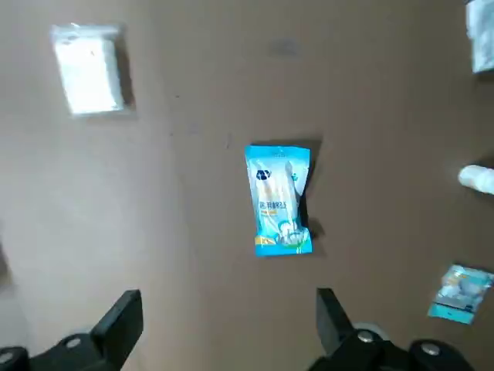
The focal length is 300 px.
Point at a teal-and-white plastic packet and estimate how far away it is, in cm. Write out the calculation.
Position in the image: (276, 169)
Opposite edges: (277, 146), (280, 254)
Apparent span = sqrt((280 - 277)^2 + (254 - 146)^2) = 108 px
Real span ≈ 16.8 cm
Depth = focal length * real span / apparent span = 300 * 16.8 / 108 = 46.7 cm
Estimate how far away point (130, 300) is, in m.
0.127
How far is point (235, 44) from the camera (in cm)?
40.8
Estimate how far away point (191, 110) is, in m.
0.431
